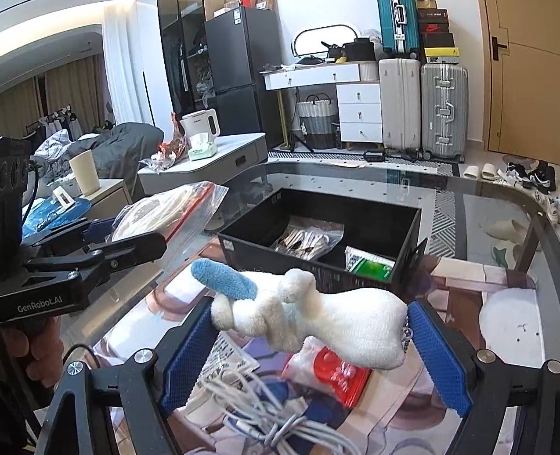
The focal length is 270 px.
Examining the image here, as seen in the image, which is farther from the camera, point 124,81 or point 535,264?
point 124,81

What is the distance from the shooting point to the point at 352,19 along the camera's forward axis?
1774mm

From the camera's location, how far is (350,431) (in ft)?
0.488

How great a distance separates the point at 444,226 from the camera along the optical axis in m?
0.354

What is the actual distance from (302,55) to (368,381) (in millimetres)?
2620

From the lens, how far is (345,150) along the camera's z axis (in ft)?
6.992

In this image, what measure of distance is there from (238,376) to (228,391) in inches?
0.67

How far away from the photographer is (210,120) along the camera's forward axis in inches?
55.26

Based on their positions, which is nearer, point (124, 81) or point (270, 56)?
point (270, 56)

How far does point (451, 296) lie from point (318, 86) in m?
2.365

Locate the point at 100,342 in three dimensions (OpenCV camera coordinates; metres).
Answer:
(-0.224, 0.135, 0.253)

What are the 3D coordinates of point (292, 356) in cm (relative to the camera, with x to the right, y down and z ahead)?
(0.8, 10.2, 19.6)

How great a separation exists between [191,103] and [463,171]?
2.785 m

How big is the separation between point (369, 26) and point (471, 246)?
2.317 m

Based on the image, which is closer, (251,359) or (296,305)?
(296,305)

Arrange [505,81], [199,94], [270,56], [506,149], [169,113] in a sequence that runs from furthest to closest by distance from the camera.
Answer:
[169,113] > [199,94] > [270,56] > [506,149] > [505,81]

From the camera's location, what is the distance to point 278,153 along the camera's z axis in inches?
93.84

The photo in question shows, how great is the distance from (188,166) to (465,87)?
1.786m

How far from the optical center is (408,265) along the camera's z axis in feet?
0.740

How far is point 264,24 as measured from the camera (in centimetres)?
201.4

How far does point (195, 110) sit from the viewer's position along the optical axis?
109.16 inches

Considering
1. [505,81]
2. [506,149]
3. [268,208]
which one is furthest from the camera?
[506,149]

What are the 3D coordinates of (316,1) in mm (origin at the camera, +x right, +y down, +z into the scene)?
(248, -2094, 1828)
